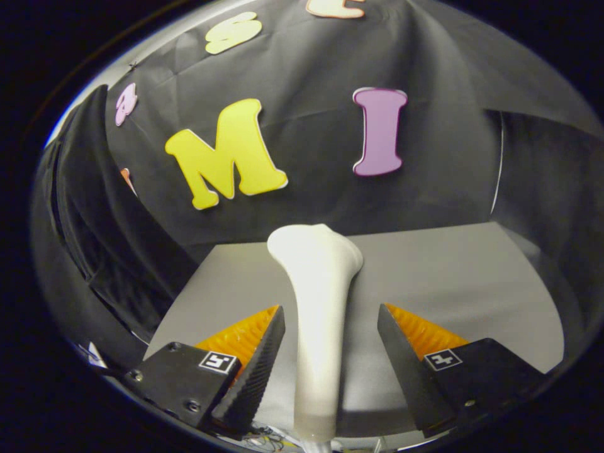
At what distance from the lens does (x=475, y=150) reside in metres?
0.357

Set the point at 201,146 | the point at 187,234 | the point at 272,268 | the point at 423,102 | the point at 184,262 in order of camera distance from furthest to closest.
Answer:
the point at 187,234 > the point at 201,146 > the point at 423,102 > the point at 184,262 > the point at 272,268

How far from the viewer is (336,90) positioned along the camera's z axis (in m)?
0.391

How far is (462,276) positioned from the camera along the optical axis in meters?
0.166

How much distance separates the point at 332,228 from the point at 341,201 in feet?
0.360

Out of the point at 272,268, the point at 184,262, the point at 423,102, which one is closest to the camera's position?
the point at 272,268

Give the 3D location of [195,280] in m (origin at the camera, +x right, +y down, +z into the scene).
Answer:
(-0.183, 0.100, 0.295)

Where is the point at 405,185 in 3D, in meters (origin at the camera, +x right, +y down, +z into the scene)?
(0.306, -0.143, 0.541)

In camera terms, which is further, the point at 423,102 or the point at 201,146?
the point at 201,146

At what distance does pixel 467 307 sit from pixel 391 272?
0.335 ft

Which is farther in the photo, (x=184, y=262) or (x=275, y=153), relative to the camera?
(x=275, y=153)

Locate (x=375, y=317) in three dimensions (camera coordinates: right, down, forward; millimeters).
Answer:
(67, 101, 167)

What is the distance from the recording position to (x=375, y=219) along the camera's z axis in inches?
24.54

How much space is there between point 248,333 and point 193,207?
642 millimetres

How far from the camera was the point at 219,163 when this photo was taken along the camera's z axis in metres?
0.525

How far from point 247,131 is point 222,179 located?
0.579 feet

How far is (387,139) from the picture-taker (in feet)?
1.551

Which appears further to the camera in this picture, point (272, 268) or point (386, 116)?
point (386, 116)

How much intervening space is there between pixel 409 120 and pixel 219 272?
602 mm

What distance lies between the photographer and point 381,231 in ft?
2.109

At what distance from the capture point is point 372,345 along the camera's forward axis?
0.139 meters

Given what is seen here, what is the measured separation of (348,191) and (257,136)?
12.44 inches

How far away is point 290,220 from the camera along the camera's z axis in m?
0.632
